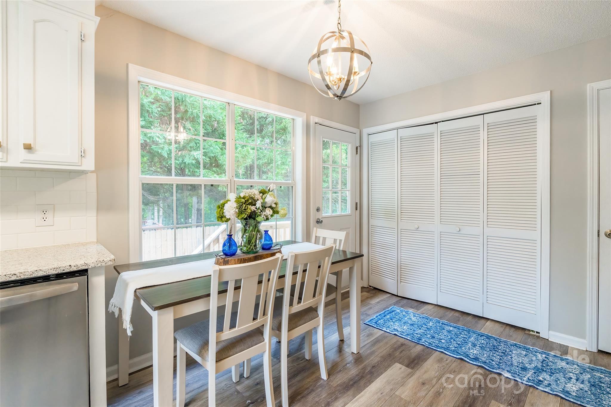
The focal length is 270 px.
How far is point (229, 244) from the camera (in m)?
1.872
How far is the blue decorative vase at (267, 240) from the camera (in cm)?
216.0
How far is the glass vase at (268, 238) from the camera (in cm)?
216.0
